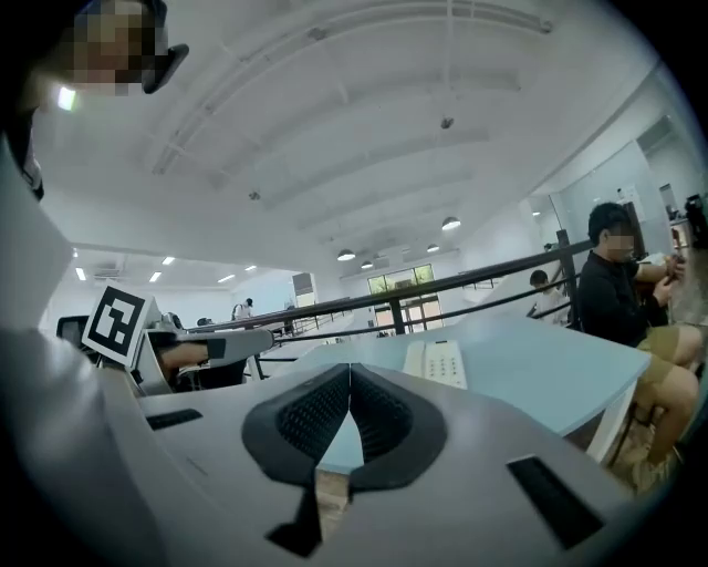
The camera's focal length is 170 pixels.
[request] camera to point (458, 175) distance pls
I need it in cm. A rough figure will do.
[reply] 361 centimetres
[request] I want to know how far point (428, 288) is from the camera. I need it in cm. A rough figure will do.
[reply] 100 centimetres
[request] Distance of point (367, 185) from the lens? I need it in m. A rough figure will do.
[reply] 3.92 metres
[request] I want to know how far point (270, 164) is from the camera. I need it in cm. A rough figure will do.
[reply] 256 centimetres
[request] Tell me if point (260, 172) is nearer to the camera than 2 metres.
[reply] No
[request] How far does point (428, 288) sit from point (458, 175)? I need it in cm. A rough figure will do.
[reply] 453 centimetres
